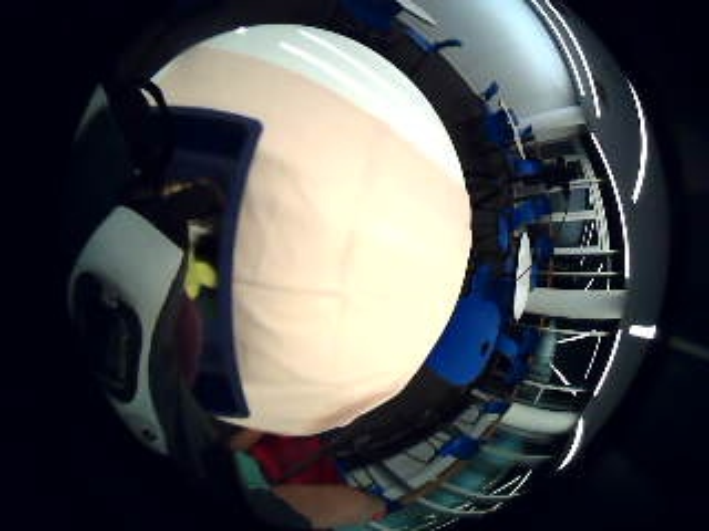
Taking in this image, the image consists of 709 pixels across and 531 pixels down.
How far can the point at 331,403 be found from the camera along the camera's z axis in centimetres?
30.2

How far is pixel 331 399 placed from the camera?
0.302 meters

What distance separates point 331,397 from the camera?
30.2 centimetres
